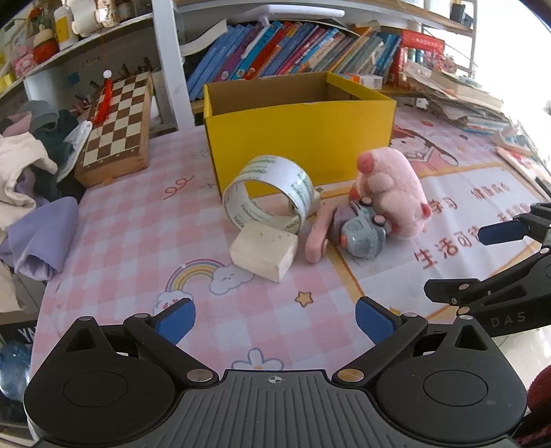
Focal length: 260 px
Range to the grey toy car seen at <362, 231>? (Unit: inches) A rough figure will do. 9 in
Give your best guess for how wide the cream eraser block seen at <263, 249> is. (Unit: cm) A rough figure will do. 6 cm
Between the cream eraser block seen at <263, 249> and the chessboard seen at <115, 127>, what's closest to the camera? the cream eraser block
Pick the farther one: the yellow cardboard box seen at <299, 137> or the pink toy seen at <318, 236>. the yellow cardboard box
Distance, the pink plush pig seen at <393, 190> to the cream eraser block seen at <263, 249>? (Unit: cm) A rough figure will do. 14 cm
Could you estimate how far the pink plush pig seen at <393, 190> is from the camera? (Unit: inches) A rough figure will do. 9 in
